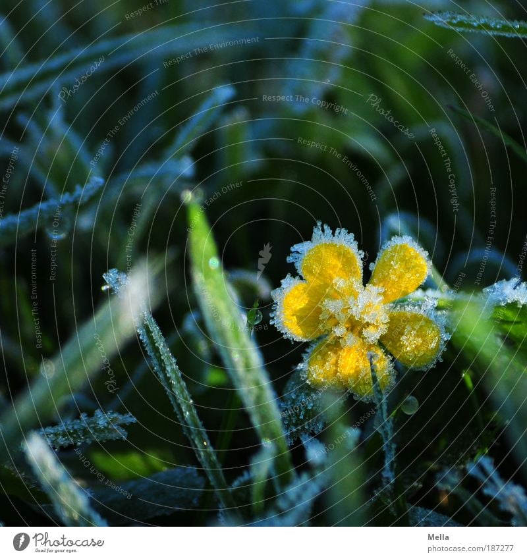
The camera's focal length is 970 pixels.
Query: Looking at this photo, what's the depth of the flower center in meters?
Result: Roughly 0.114 m.
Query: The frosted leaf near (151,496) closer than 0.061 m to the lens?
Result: no
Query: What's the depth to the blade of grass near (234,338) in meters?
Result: Its depth is about 0.120 m.
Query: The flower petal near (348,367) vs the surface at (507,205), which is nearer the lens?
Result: The flower petal near (348,367) is nearer.
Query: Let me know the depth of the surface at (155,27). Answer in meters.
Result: The camera is 0.157 m from the surface at (155,27).
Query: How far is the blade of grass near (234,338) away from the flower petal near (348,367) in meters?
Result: Somewhere around 0.015 m.
